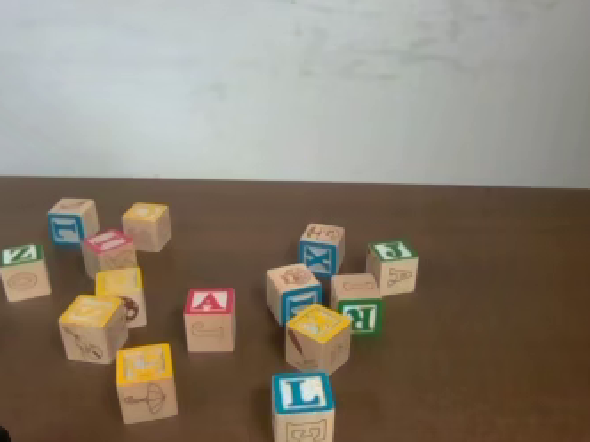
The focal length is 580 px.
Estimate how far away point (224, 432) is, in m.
0.320
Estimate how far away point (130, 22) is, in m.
0.562
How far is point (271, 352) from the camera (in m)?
0.381
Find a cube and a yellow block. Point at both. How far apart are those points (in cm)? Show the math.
Cube: at (301, 391), depth ≈ 30.4 cm
Yellow block: at (144, 364), depth ≈ 32.2 cm
Gap across the image ≈ 8.8 cm
Depth gap = 32.2 − 30.4 = 1.8 cm
Straight-line distance = √(gap across the image² + depth gap²) = √(8.8² + 1.8²) = 9.0 cm
